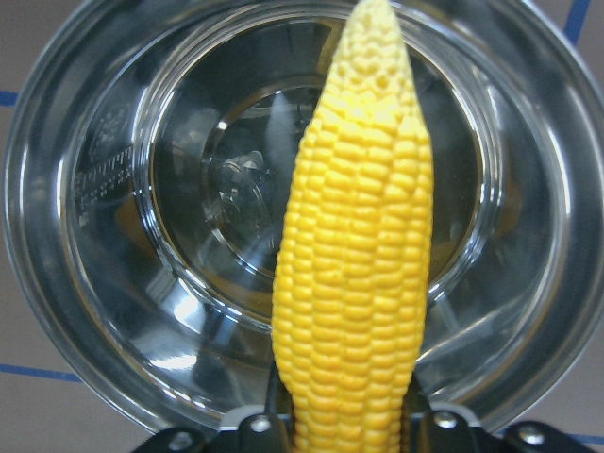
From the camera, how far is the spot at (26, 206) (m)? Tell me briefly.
It's 0.17 m away.

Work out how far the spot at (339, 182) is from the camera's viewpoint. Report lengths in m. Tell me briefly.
Maybe 0.11 m.

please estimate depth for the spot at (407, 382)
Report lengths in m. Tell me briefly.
0.13 m, roughly.

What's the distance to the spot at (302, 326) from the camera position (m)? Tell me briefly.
Approximately 0.12 m.

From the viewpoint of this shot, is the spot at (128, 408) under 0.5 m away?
yes

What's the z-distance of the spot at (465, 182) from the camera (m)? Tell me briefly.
The camera is 0.24 m from the spot at (465, 182).

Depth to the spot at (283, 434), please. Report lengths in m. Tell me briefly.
Approximately 0.11 m.

